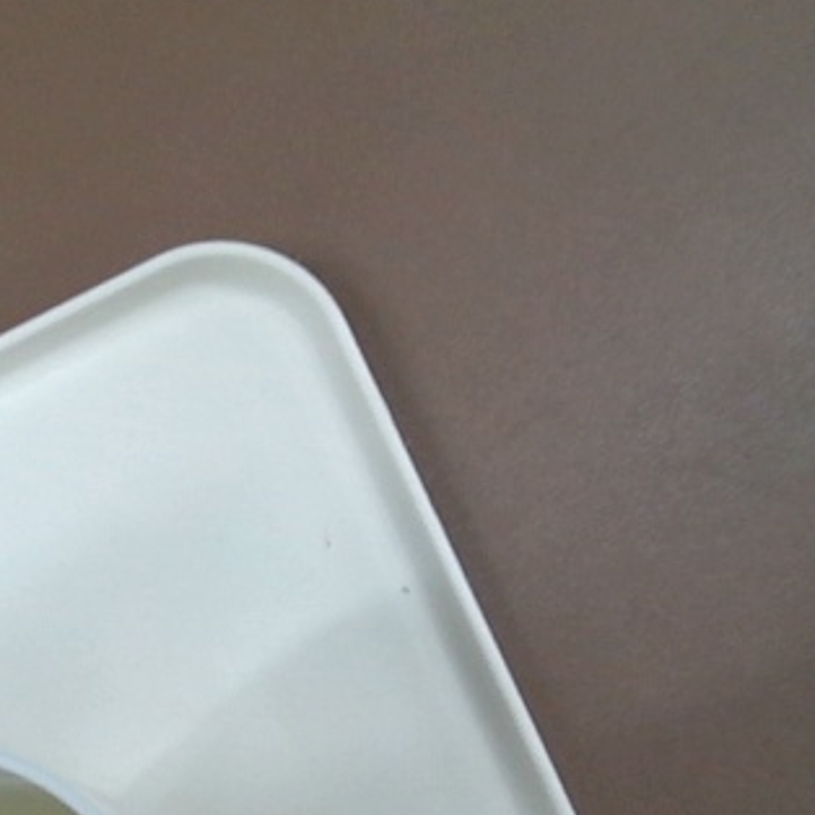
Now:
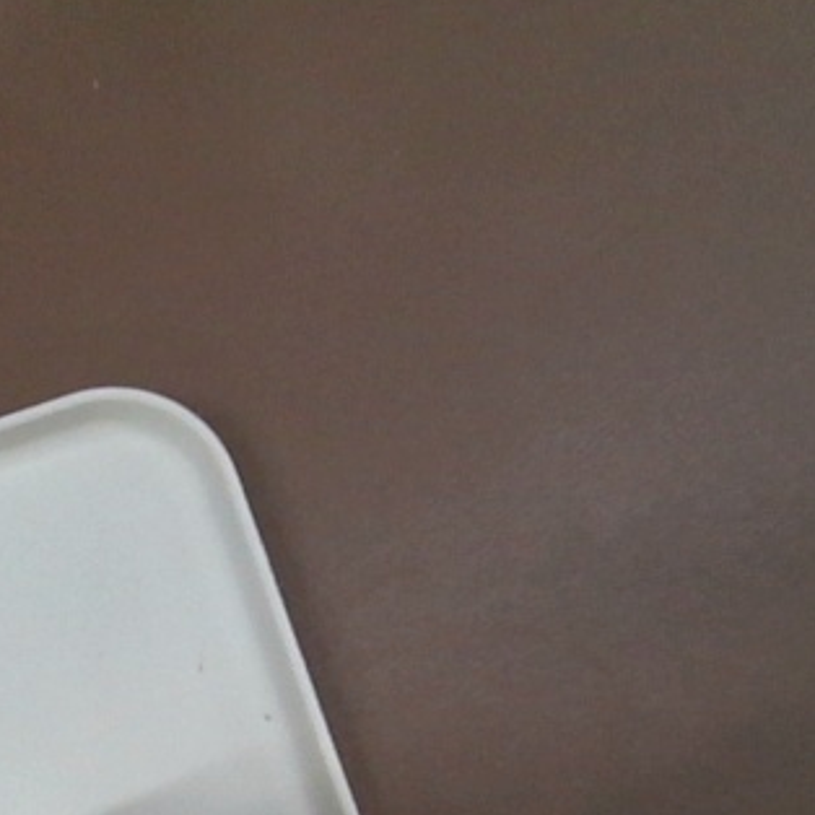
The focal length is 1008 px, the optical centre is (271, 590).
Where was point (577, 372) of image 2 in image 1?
[740, 153]
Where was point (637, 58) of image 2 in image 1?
out of view
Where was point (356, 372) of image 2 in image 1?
[474, 190]
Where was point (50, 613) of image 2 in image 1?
[162, 500]
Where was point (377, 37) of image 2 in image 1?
out of view
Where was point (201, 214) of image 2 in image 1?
[280, 33]
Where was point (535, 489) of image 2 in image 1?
[697, 300]
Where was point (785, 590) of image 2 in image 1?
out of view
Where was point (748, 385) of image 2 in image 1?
out of view
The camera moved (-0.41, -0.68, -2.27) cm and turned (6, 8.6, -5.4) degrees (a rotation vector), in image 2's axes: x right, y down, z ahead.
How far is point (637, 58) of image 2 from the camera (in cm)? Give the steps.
In image 1: out of view, so can't triangulate
Depth ≈ 29.6 cm
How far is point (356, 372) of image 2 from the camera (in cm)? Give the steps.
In image 1: (474, 190)
Lens distortion: small
Corrected for the turn = (474, 190) rotated by (-6, -8.6, 5.4) degrees = (346, 327)
Disparity in y = 327 - 372 = -45 px
Pixels from centre = 327 - 590 = -263 px
Depth = (focal length · move down - pixels from centre · move ahead) / disparity = (1008 · (-0.68) - (-263) · (-2.27)) / (-45) = (-685.44 - 597.01) / (-45) = -1282.45 / (-45) = 28.5 cm
